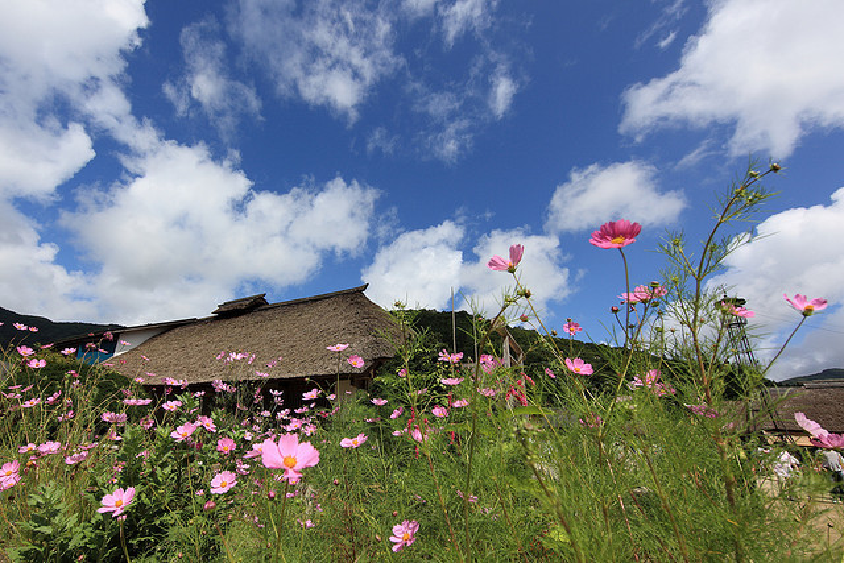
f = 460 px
### Please report the distance between the lens and the pink flower @ (289,456). Measure in mm.
560 mm

### Please report the distance between the lens and the spot at (131,463). Measure in mm.
834 mm

### Please report the distance between the lens and the spot at (161,472). Measure in mm.
830 mm

### How much distance lies between the pink flower @ (289,456) and the spot at (131,463), point to point, in mm?
472 mm

